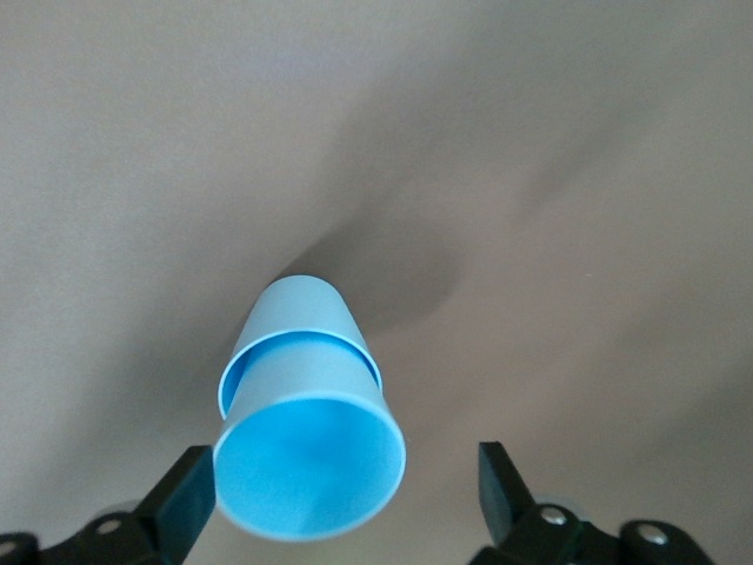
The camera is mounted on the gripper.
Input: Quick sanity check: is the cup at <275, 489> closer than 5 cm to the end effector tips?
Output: yes
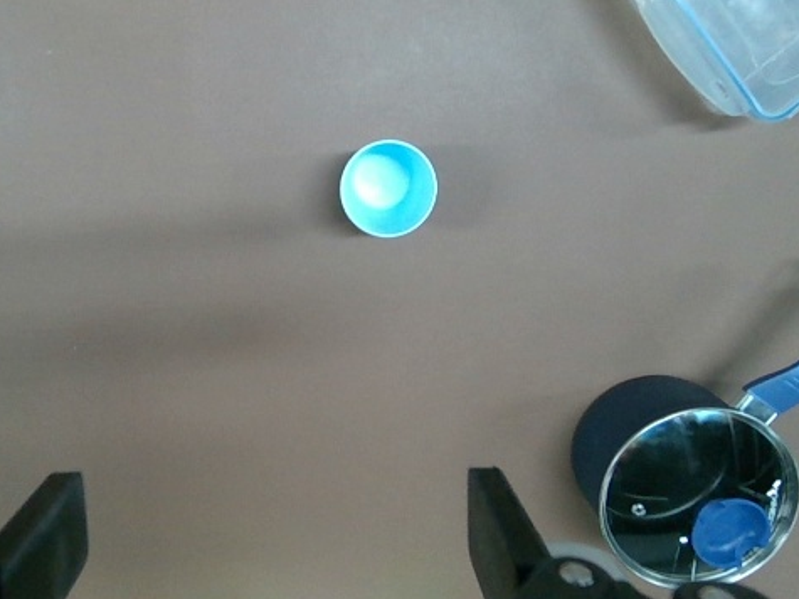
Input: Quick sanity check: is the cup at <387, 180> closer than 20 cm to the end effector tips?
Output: no
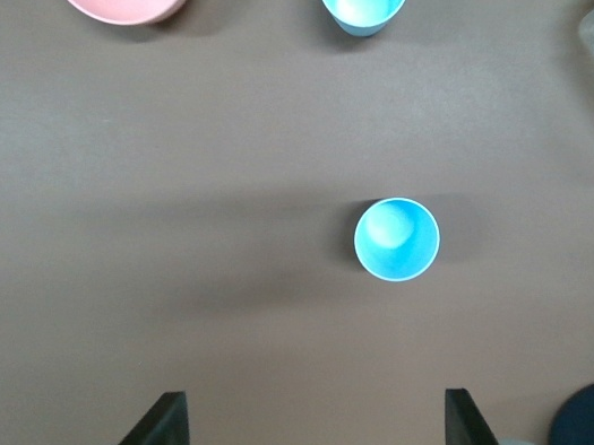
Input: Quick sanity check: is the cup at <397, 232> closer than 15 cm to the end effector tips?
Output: no
